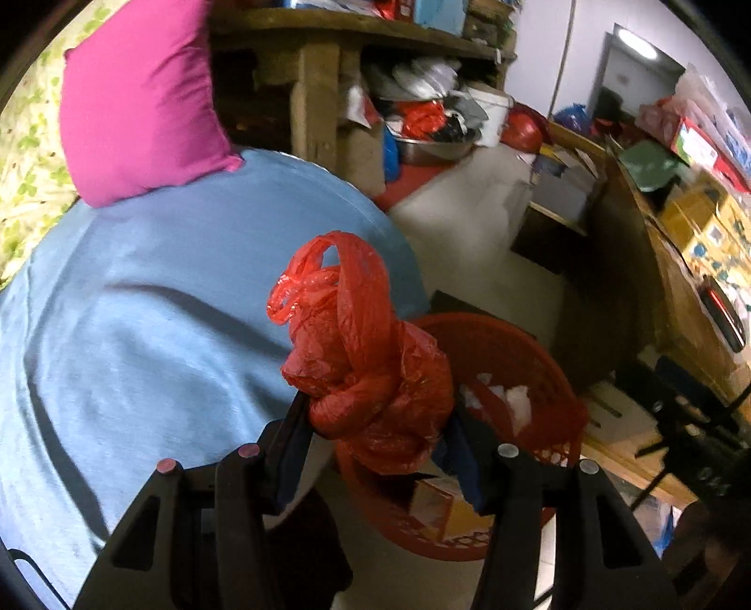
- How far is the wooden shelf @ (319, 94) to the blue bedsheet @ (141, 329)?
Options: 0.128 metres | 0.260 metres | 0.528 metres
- 0.528 metres
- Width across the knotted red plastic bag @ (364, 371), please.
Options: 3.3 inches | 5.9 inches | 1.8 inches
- 1.8 inches
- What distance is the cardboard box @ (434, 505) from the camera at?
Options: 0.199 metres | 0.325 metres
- 0.199 metres
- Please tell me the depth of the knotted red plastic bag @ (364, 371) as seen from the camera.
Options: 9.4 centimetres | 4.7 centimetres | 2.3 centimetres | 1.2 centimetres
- 9.4 centimetres
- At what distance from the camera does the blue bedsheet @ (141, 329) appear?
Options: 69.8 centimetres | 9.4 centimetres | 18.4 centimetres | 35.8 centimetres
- 18.4 centimetres
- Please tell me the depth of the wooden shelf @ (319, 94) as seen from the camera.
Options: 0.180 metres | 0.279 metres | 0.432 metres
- 0.432 metres
